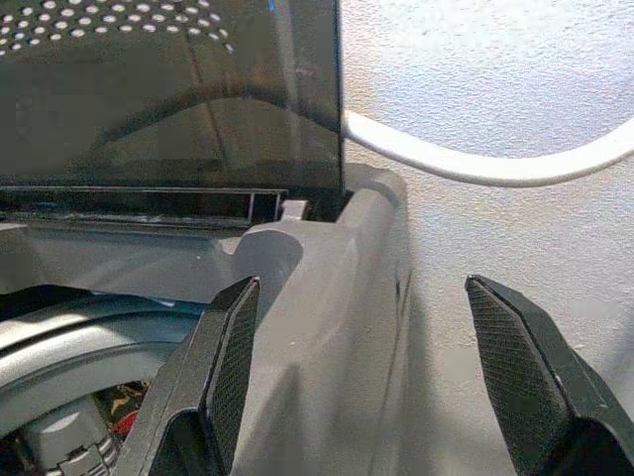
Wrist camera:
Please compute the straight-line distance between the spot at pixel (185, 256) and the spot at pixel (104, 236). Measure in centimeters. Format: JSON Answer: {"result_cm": 8.1}
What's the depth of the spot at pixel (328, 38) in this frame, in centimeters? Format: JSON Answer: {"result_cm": 23.3}
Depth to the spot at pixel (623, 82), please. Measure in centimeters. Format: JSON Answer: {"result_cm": 34.0}
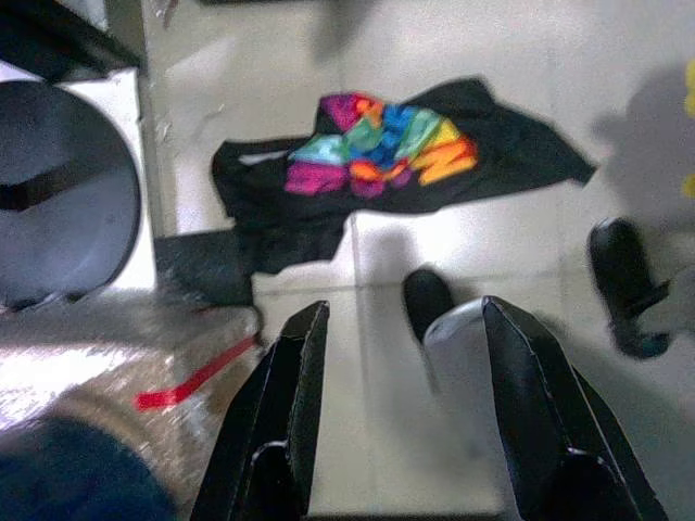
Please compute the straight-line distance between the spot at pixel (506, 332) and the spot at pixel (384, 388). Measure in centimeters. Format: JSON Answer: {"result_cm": 57.5}
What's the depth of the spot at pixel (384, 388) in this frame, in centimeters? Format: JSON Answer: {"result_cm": 64.3}
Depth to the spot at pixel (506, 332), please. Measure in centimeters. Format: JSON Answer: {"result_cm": 9.5}
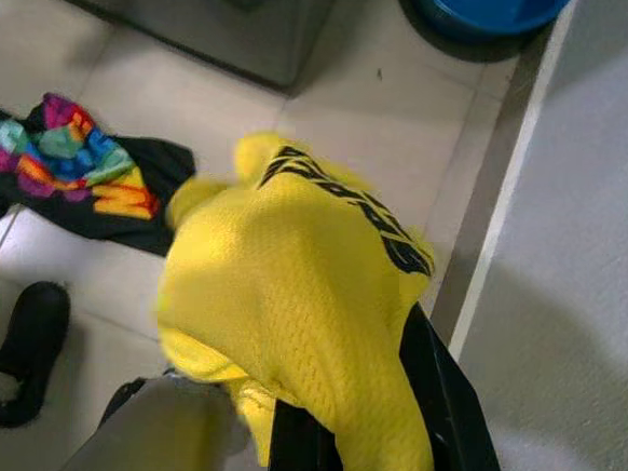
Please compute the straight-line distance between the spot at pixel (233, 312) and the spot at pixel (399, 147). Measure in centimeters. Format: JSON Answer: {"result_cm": 65.5}
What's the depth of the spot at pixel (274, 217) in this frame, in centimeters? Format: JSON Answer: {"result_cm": 7.7}
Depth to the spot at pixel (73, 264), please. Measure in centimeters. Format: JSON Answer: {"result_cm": 62.0}
